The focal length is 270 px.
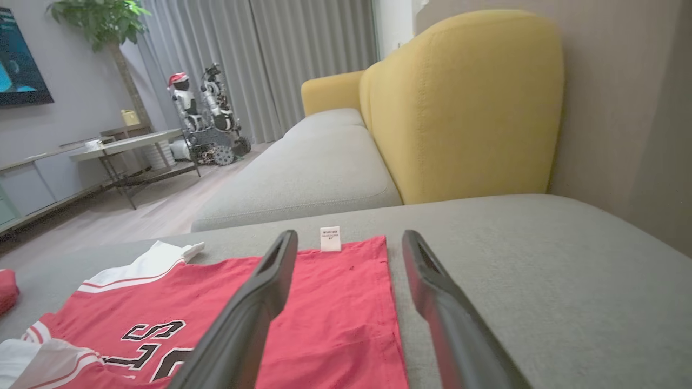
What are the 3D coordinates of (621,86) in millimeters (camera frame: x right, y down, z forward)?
(437, -207, 402)

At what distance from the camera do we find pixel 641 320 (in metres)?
0.21

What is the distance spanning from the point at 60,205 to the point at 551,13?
2907mm

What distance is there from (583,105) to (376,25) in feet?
10.32

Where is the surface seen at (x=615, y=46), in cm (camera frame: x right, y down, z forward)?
(42.9, -27.2, 40.0)

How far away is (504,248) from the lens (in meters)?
0.32

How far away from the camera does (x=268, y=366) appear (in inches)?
8.53

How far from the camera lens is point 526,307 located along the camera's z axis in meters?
0.24

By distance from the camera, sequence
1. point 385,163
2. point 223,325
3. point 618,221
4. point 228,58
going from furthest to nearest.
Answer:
point 228,58
point 385,163
point 618,221
point 223,325

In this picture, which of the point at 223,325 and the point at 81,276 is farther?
the point at 81,276

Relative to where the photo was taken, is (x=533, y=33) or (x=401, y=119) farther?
(x=401, y=119)

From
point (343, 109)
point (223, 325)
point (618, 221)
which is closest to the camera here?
point (223, 325)

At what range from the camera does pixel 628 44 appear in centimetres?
37.9

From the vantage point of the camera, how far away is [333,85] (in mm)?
2624

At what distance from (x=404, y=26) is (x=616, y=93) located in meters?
1.74

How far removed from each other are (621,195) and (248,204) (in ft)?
2.49

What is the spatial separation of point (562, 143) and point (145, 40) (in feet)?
14.68

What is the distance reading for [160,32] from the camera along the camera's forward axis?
10.423 feet

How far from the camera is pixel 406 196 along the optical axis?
67.5 centimetres

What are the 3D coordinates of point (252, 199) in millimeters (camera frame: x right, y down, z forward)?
(-247, -45, 702)

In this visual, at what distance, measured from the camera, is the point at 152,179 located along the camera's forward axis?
2.29 m

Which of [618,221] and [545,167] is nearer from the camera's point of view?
[618,221]

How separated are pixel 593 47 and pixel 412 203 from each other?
0.43 metres
